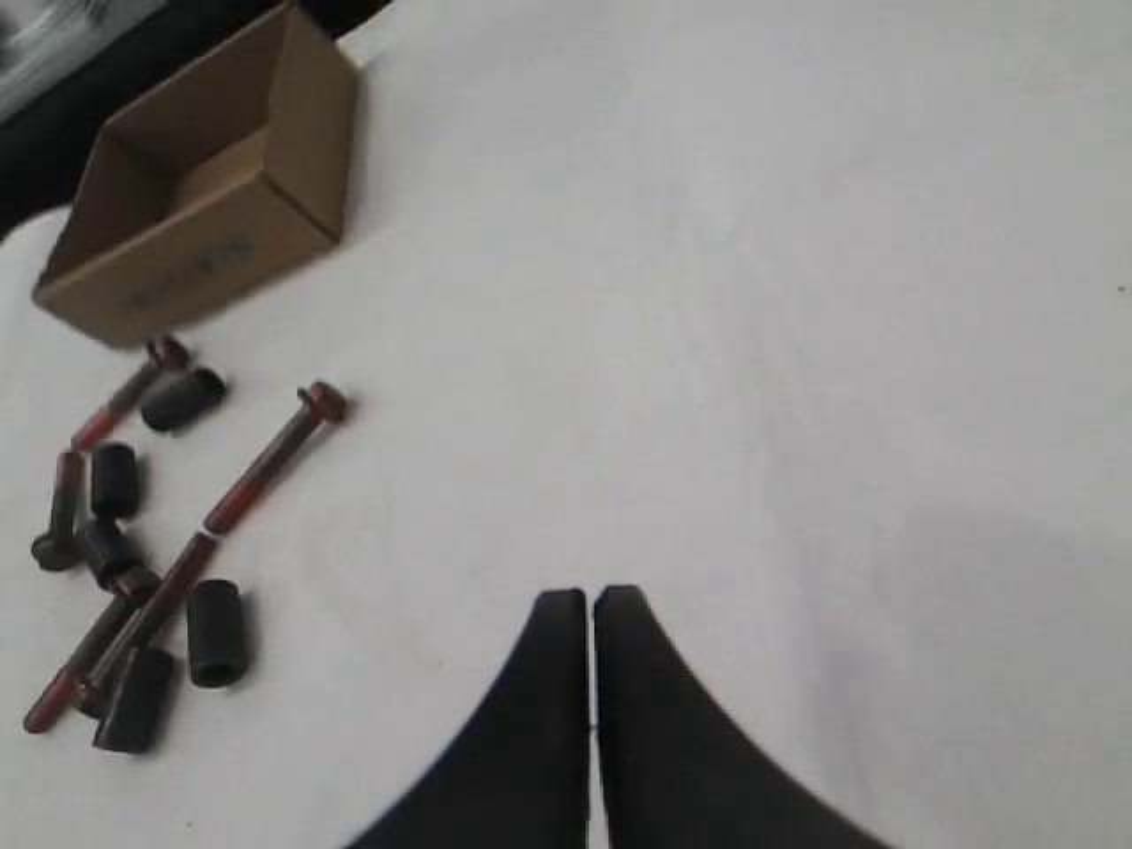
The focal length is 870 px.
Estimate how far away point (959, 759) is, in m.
0.167
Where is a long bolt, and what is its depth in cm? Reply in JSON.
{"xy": [275, 457], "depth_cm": 32.5}
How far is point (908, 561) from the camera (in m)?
0.189
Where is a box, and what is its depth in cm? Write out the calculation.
Location: (197, 266)
Opposite edges: (37, 305), (356, 91)
Span in pixels = sqrt((356 - 37)**2 + (305 - 91)**2) = 384 px
Actual span ~ 18.5 cm
Depth = focal length * actual span / span in pixels = 870 * 18.5 / 384 = 41.9 cm
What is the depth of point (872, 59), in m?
0.267
